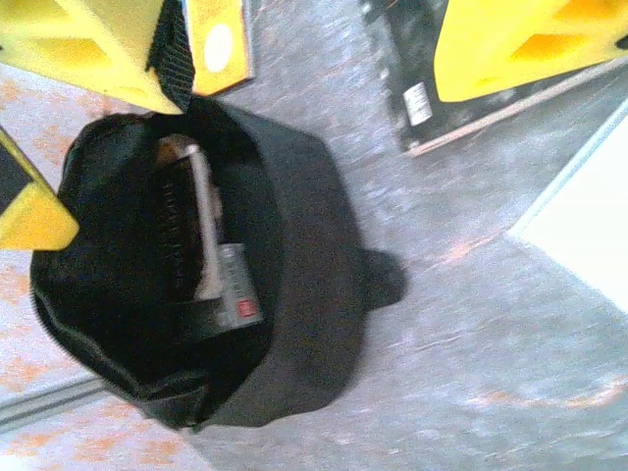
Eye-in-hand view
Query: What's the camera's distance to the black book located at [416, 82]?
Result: It's about 26.1 cm away.
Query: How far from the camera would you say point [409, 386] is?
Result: 30.2 cm, roughly.
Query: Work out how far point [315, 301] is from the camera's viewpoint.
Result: About 26.7 cm.
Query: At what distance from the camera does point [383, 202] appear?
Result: 30.6 cm or so.
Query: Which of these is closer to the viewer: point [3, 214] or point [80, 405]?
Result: Point [3, 214] is nearer.
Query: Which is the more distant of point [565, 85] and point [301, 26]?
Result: Point [301, 26] is deeper.
